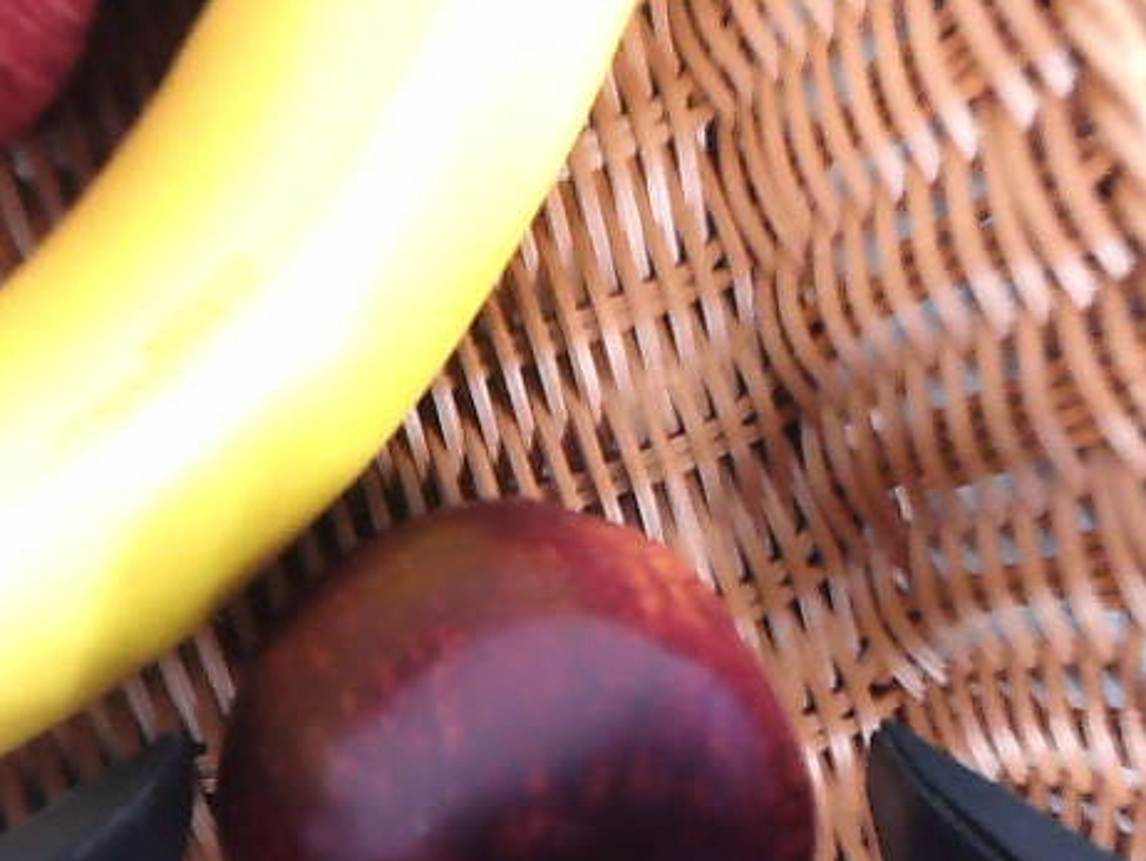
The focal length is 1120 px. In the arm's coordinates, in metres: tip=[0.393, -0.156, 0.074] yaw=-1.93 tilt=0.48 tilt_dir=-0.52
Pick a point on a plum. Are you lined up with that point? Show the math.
Plum: at (517, 790)
Spot straight below the gripper: (544, 760)
Gap right in the picture ≈ -0.004 m
Gap up in the picture ≈ 0.000 m
Picture right, in the arm's axes = (cos(yaw), sin(yaw)) = (cos(-1.93), sin(-1.93)) = (-0.352, -0.936)
Picture up, in the arm's axes = (-sin(yaw), cos(yaw)) = (0.936, -0.352)
Move = gap right * picture right + gap up * picture up = -0.004 * (-0.352, -0.936) + 0.000 * (0.936, -0.352) = (0.001, 0.004) m
Target = tip + move = (0.393, -0.156) + (0.001, 0.004) = (0.394, -0.152) m
Length of the move = sqrt(0.001^2 + 0.004^2) = 0.004 m
Lined up (within 0.02 m)? 0.004 < 0.02, so yes
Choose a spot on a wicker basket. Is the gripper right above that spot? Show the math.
Wicker basket: at (914, 390)
Spot straight below the gripper: (544, 760)
Gap right in the picture ≈ 0.050 m
Gap up in the picture ≈ 0.044 m
Picture right, in the arm's axes = (cos(yaw), sin(yaw)) = (cos(-1.93), sin(-1.93)) = (-0.352, -0.936)
Picture up, in the arm's axes = (-sin(yaw), cos(yaw)) = (0.936, -0.352)
Move = gap right * picture right + gap up * picture up = 0.050 * (-0.352, -0.936) + 0.044 * (0.936, -0.352) = (0.024, -0.062) m
Target = tip + move = (0.393, -0.156) + (0.024, -0.062) = (0.417, -0.218) m
Length of the move = sqrt(0.024^2 + (-0.062)^2) = 0.066 m
Lined up (within 0.02 m)? 0.066 >= 0.02, so no
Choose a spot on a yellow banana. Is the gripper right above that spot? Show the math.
Yellow banana: at (222, 341)
Spot straight below the gripper: (544, 760)
Gap right in the picture ≈ -0.033 m
Gap up in the picture ≈ 0.043 m
Picture right, in the arm's axes = (cos(yaw), sin(yaw)) = (cos(-1.93), sin(-1.93)) = (-0.352, -0.936)
Picture up, in the arm's axes = (-sin(yaw), cos(yaw)) = (0.936, -0.352)
Move = gap right * picture right + gap up * picture up = -0.033 * (-0.352, -0.936) + 0.043 * (0.936, -0.352) = (0.052, 0.016) m
Target = tip + move = (0.393, -0.156) + (0.052, 0.016) = (0.445, -0.140) m
Length of the move = sqrt(0.052^2 + 0.016^2) = 0.054 m
Lined up (within 0.02 m)? 0.054 >= 0.02, so no
